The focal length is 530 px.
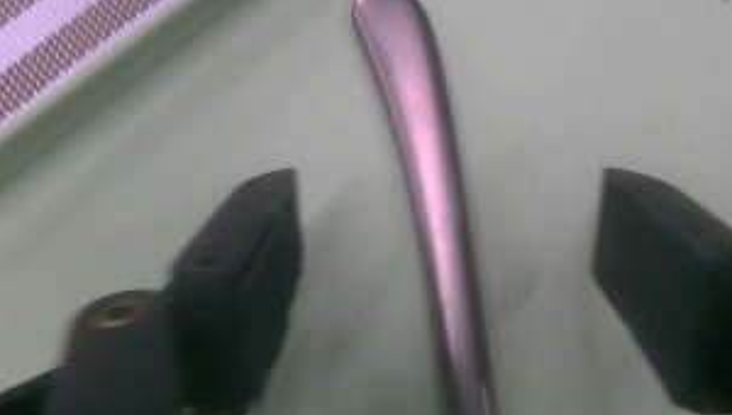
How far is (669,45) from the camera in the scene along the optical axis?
136 millimetres

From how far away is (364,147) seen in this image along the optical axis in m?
0.13

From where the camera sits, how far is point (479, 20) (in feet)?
0.45

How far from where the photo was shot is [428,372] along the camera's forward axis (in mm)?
118

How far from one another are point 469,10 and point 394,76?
1.14 inches

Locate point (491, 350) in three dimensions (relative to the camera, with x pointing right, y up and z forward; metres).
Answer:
(0.028, -0.032, 0.119)

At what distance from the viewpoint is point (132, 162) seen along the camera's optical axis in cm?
12.7

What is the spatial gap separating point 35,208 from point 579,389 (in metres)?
0.13

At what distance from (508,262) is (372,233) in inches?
1.29

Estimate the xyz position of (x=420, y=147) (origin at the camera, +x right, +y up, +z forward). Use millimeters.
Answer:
(13, 15, 128)

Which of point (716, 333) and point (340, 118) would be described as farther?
point (340, 118)

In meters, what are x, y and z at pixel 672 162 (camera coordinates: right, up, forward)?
(0.078, 0.011, 0.129)

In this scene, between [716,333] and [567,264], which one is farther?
[567,264]

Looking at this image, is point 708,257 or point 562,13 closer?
point 708,257

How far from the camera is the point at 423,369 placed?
118mm

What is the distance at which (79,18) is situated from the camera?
5.48 inches

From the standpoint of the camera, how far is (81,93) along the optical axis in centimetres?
12.4

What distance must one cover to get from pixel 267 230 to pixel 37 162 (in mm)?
77

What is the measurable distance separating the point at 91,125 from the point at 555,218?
0.367 ft

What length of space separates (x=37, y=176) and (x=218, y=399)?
85 mm

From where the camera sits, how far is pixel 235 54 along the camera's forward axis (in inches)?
5.24
